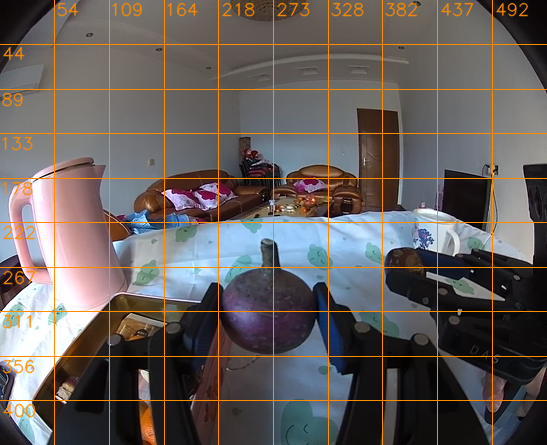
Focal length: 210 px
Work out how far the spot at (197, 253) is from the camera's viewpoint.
approximately 14.3 inches

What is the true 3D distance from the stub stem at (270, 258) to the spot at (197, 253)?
approximately 11.6 inches

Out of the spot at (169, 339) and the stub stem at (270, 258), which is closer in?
the spot at (169, 339)

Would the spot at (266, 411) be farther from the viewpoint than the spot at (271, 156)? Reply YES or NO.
NO

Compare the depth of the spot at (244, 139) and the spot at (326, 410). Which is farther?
the spot at (244, 139)

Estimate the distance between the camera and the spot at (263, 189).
approximately 141.3 inches

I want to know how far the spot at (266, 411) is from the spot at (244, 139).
approximately 194.1 inches

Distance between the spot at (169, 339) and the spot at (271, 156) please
approximately 182.3 inches

